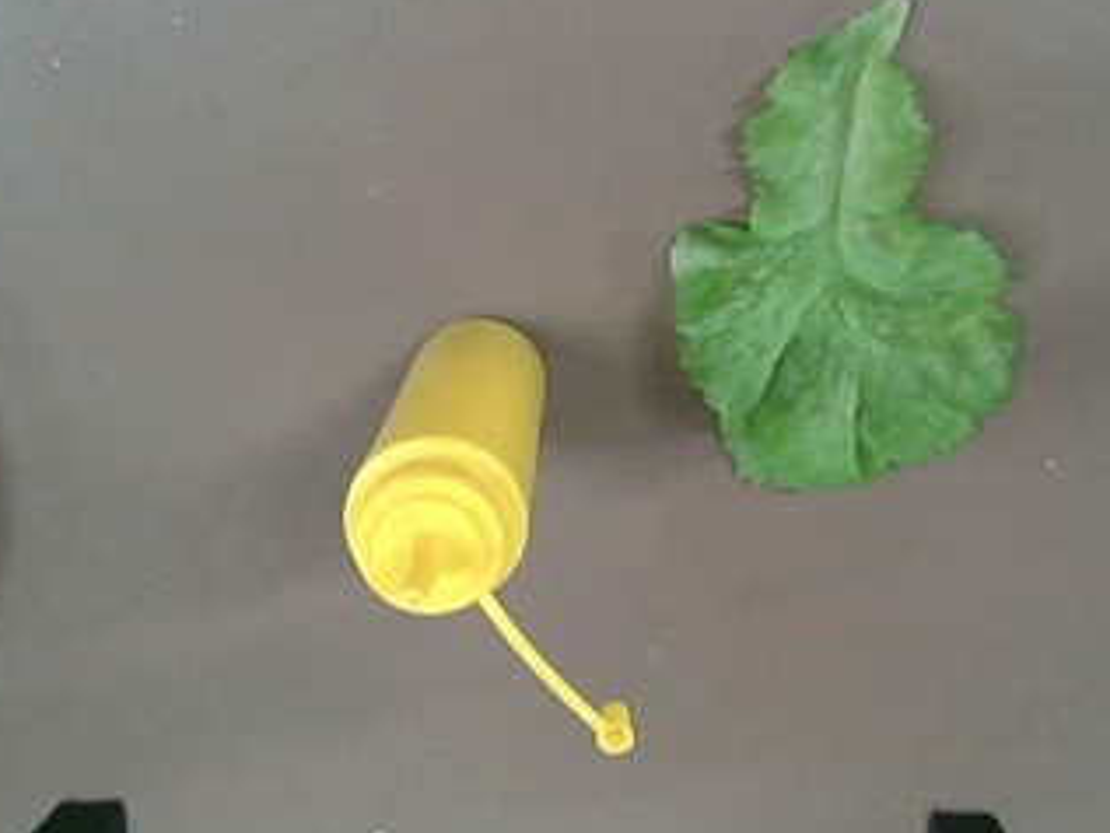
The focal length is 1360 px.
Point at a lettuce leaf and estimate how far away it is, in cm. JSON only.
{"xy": [849, 278], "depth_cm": 46.5}
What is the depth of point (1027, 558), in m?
0.507
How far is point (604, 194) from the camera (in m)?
0.466
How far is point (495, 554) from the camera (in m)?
0.343
